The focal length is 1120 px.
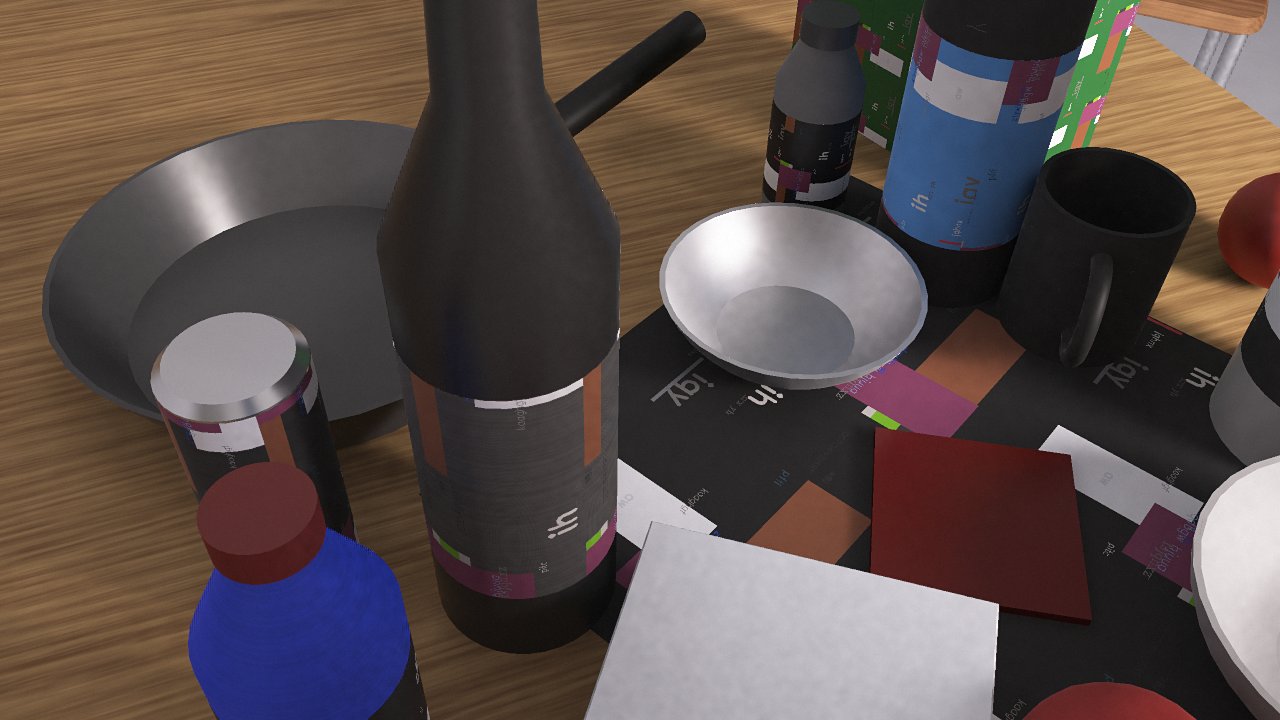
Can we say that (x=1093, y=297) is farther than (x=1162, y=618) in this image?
Yes

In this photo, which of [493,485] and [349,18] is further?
[349,18]

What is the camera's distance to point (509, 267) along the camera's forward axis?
12.63 inches

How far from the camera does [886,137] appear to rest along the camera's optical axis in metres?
0.71

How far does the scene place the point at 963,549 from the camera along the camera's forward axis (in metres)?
0.49

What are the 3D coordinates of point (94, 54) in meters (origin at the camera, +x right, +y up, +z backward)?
(-0.378, 0.212, -0.780)

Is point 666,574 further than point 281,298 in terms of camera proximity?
No

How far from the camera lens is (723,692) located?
15.60 inches

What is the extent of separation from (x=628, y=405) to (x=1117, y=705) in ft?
0.86

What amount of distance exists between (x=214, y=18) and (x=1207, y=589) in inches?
28.96

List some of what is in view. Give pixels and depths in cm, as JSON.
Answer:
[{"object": "bowl", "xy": [792, 294], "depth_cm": 61.1}, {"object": "tile", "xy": [979, 523], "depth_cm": 50.3}]

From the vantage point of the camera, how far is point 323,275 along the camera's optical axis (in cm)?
61.4

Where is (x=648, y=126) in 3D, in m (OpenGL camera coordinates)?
(0.006, 0.152, -0.732)

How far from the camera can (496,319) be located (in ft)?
1.07

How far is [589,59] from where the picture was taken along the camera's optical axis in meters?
0.79

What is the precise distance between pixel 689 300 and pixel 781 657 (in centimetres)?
22.8

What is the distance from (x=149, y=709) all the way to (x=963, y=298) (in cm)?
43.7

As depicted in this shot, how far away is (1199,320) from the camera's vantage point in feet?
2.00
